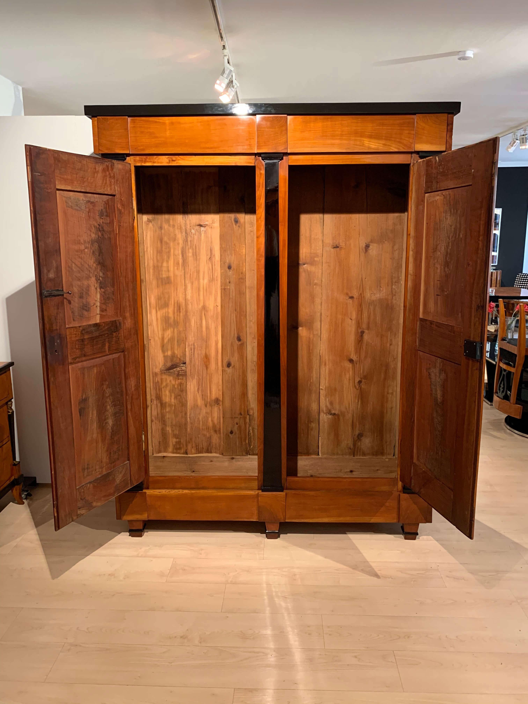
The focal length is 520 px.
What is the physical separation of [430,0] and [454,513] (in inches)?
109

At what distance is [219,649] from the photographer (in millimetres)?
2082

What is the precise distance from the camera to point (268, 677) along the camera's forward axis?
1948mm

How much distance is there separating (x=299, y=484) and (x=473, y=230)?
63.5 inches

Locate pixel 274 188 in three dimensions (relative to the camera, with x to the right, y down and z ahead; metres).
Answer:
(0.05, -0.80, 2.57)

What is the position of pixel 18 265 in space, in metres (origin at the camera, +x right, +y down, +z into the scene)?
(-1.53, -0.54, 3.27)

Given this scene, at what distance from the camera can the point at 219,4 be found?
116 inches

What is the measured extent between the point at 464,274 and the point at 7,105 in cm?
382

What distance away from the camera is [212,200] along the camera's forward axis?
2.96 m

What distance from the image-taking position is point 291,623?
2.23 m

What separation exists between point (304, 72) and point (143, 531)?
3589 millimetres

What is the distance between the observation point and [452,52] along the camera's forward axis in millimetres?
3754

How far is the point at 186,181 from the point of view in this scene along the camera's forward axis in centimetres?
294

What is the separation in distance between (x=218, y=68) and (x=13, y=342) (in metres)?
2.57

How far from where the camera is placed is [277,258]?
103 inches

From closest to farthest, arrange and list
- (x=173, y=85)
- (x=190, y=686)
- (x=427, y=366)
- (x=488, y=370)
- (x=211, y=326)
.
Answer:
(x=190, y=686) → (x=427, y=366) → (x=211, y=326) → (x=173, y=85) → (x=488, y=370)

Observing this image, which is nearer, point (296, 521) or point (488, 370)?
point (296, 521)

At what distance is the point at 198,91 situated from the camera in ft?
15.3

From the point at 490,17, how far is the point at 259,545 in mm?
3404

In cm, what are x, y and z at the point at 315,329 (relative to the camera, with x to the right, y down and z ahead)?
(30, -13, 303)

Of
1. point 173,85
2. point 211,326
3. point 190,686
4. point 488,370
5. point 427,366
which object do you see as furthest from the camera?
point 488,370

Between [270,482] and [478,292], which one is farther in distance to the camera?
[270,482]

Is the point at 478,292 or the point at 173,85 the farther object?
the point at 173,85
